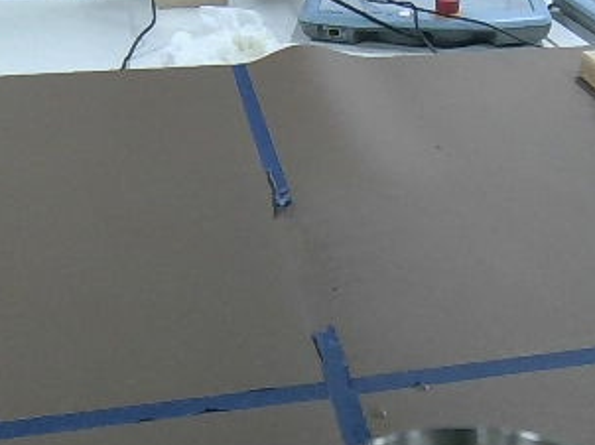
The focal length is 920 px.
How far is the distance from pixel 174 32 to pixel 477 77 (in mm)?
574

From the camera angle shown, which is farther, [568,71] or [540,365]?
[568,71]

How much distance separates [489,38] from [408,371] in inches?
31.72

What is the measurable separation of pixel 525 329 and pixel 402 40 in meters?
0.763

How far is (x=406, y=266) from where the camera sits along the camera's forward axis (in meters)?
0.418

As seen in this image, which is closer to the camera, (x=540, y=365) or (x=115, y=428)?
(x=115, y=428)

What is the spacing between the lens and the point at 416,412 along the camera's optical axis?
32.2cm

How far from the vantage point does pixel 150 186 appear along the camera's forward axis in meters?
0.505

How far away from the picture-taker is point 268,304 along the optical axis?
39.3 centimetres

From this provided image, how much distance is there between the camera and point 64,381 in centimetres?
34.8

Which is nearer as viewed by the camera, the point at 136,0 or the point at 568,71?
the point at 568,71

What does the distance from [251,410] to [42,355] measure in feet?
0.299

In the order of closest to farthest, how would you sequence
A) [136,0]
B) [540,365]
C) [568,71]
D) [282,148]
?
[540,365]
[282,148]
[568,71]
[136,0]

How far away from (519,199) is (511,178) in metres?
0.027

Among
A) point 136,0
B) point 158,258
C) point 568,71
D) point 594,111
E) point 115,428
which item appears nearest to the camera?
point 115,428

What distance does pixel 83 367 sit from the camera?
0.356 metres

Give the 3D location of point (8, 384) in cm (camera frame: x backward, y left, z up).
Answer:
(-34.7, 10.6, -6.1)

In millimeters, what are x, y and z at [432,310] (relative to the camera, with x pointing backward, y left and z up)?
(-384, -57, -37)

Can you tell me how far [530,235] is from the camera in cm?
44.2

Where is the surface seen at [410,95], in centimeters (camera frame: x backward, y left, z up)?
(-62.8, -7.7, 8.6)

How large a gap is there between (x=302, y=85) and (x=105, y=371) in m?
0.336

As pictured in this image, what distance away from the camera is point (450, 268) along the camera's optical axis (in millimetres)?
415

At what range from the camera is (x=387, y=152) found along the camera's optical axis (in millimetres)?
541
